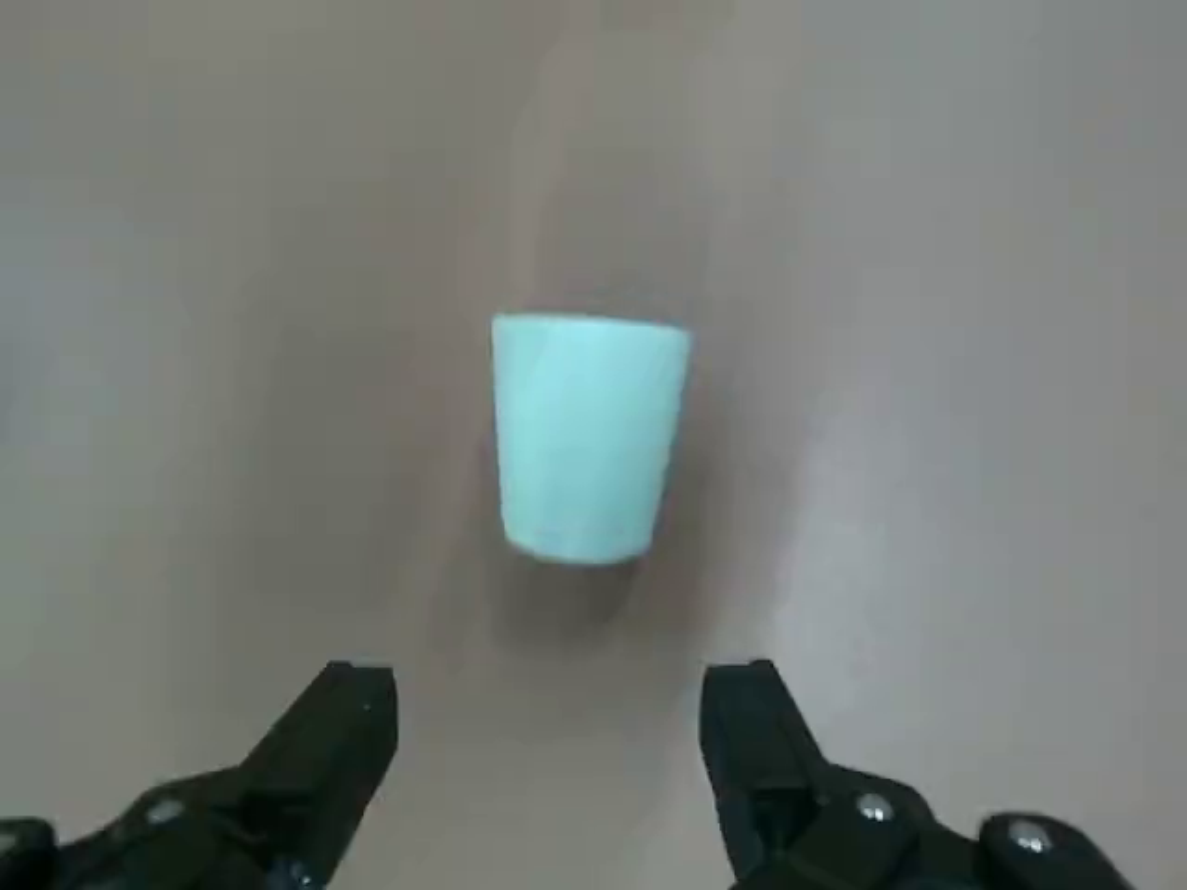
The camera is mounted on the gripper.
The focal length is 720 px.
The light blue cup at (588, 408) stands seven centimetres high.
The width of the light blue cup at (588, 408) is six centimetres.
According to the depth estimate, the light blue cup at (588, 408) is twenty-four centimetres from the camera.
